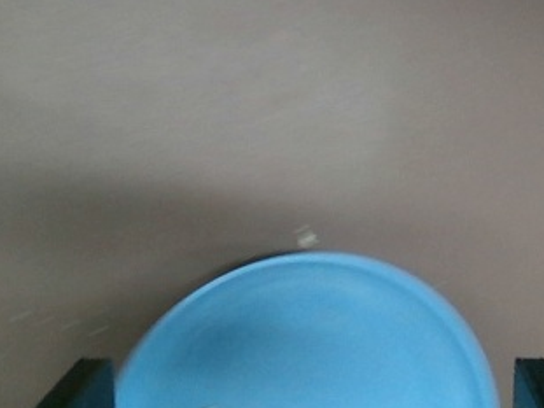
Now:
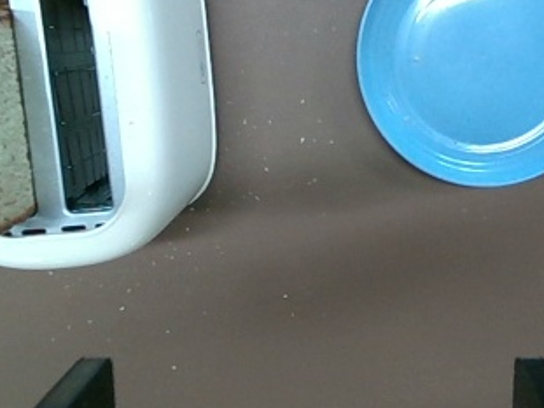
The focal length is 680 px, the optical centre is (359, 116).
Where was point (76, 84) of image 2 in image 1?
out of view
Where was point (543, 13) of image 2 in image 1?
[403, 398]
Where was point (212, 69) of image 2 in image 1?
out of view
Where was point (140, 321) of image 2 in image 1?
out of view
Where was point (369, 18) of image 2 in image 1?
[154, 342]
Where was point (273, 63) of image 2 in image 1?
out of view
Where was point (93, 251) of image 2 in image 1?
out of view
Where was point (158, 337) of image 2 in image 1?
out of view
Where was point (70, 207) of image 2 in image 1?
out of view
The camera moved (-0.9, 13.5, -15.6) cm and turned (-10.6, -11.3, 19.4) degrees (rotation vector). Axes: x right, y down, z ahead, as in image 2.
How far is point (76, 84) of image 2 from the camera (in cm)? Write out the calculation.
Same point in image 1: out of view, so can't triangulate
Depth by eye ~ 40.1 cm
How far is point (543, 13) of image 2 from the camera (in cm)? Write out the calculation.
Same point in image 1: (403, 398)
Lens distortion: small
Without the rotation = (403, 398) rotated by (10.6, 11.3, -19.4) degrees = (604, 218)
Disparity in y = 218 - 13 = 205 px
Pixels from centre = 218 - 116 = 102 px
Depth = (focal length * move down - pixels from centre * move ahead) / disparity = (680 * 13.5 - 102 * (-15.6)) / 205 = (9180 - (-1591.2)) / 205 = 10771.2 / 205 = 52.5 cm
